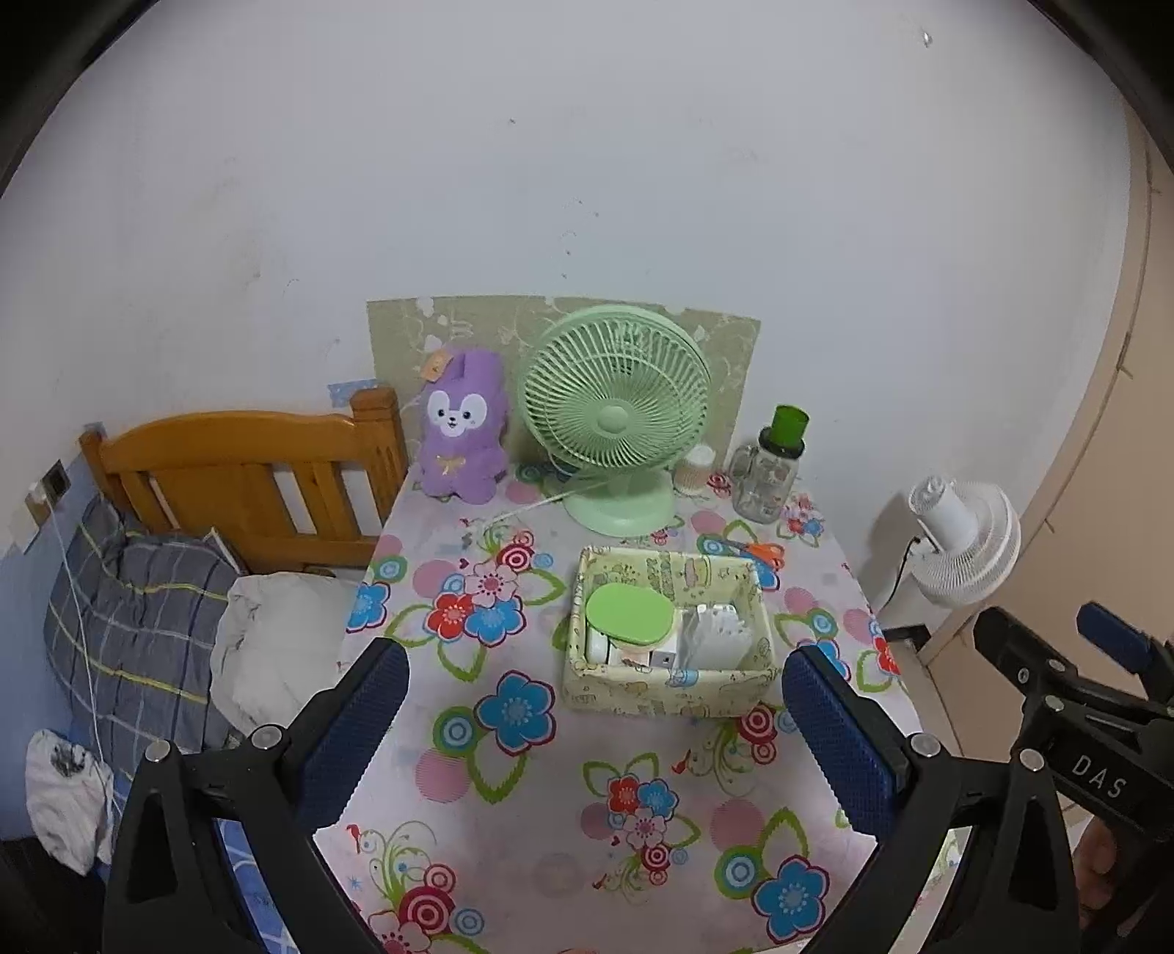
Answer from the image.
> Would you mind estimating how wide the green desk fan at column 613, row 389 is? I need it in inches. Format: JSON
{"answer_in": 8.3}
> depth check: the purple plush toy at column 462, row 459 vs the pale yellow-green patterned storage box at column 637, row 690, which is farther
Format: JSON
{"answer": "purple plush toy"}
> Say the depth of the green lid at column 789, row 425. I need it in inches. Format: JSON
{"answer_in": 23.2}
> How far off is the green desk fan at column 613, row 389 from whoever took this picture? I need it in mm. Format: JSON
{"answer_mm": 450}
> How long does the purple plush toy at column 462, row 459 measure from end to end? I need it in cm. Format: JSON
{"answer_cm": 22.1}
